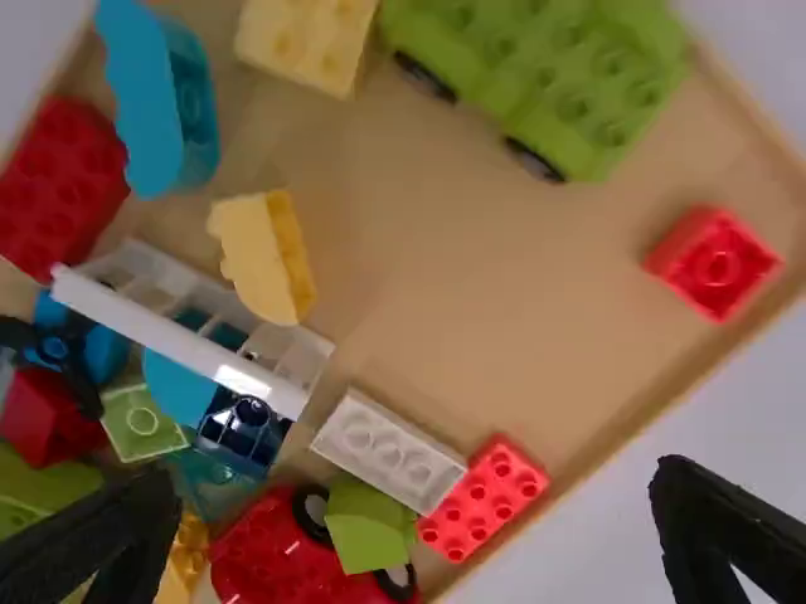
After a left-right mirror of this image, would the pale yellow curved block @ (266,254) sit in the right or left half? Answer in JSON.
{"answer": "right"}

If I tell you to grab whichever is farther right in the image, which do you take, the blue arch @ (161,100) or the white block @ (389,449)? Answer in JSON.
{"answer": "the white block"}

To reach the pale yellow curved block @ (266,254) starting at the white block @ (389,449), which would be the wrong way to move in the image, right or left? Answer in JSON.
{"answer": "right"}

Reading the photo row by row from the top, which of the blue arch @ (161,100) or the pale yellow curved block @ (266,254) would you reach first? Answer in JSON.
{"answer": "the blue arch"}

